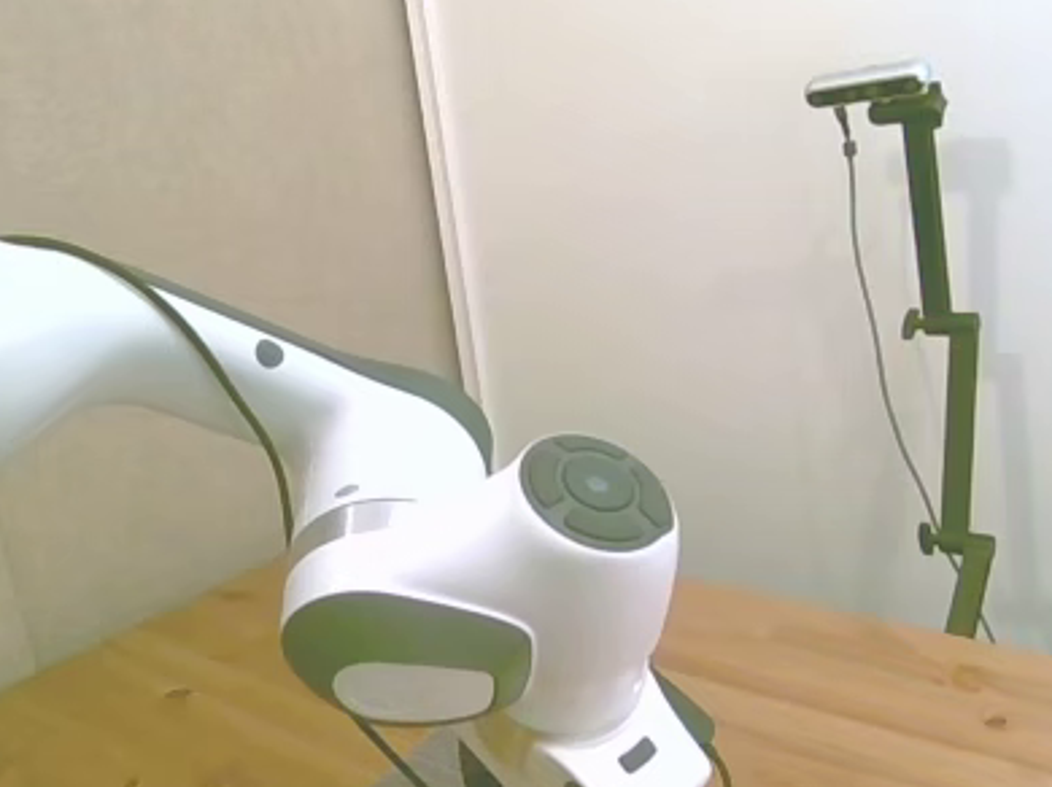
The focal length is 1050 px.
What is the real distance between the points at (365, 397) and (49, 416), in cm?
15.2
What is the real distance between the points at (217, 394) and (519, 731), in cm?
21.8
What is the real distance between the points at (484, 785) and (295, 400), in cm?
29.8
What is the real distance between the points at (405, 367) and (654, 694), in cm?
21.0
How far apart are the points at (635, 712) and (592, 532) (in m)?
0.143
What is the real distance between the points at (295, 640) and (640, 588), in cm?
14.9
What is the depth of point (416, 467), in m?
0.491
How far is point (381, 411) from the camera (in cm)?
51.5
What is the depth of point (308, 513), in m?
0.489
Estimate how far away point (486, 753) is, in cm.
61.3
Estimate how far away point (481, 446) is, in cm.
54.1
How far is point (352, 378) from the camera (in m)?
0.522
